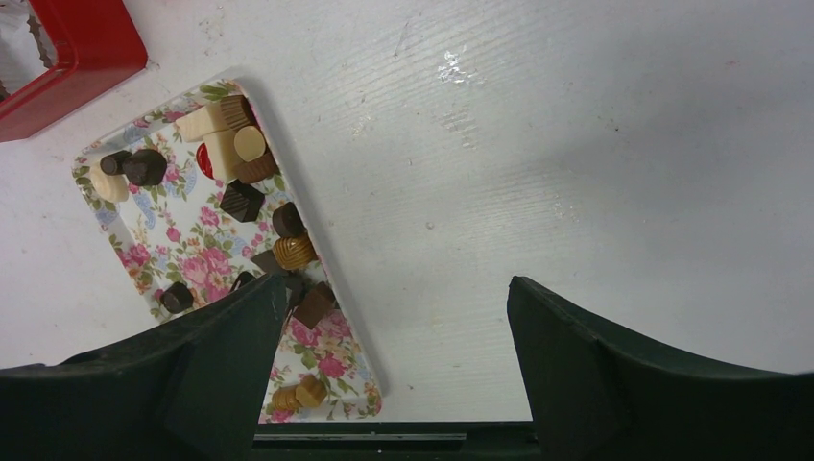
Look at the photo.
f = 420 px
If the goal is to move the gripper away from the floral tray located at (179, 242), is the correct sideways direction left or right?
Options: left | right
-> right
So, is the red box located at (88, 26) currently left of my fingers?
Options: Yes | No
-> Yes
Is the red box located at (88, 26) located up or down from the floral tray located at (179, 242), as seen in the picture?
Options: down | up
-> up
